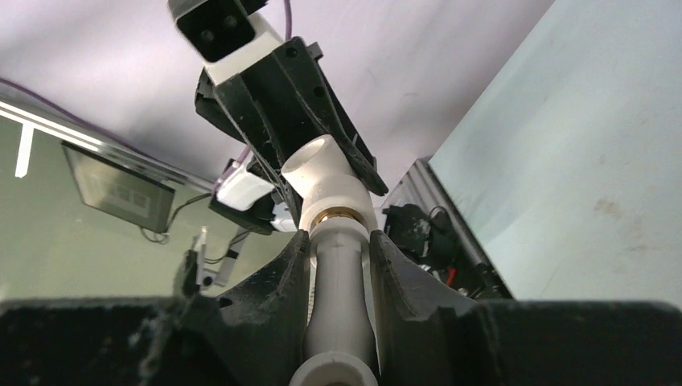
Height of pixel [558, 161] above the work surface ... 0 centimeters
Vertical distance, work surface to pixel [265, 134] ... 40 centimeters
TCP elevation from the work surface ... 37 centimeters
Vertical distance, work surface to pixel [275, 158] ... 39 centimeters
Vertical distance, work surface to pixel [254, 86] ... 42 centimeters
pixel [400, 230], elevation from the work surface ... 14 centimeters
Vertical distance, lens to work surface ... 42 centimeters
